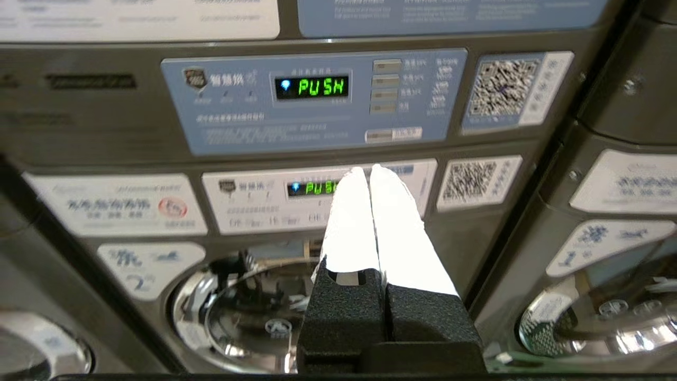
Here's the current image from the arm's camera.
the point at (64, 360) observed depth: 69.4 cm.
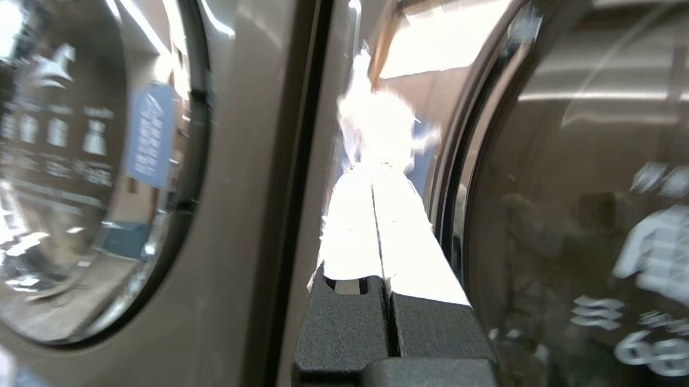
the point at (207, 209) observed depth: 37.3 cm.
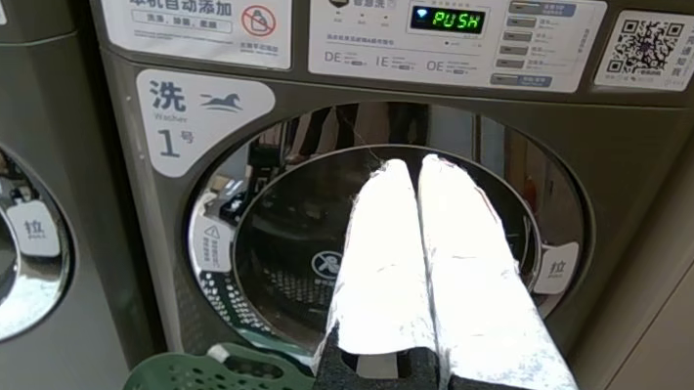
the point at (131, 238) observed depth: 93.7 cm.
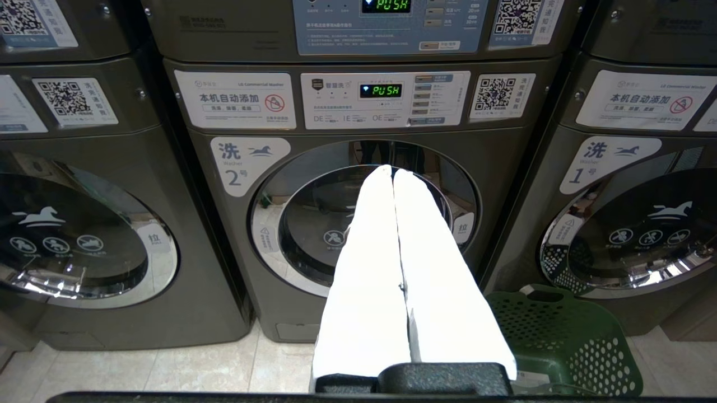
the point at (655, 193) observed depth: 81.0 cm.
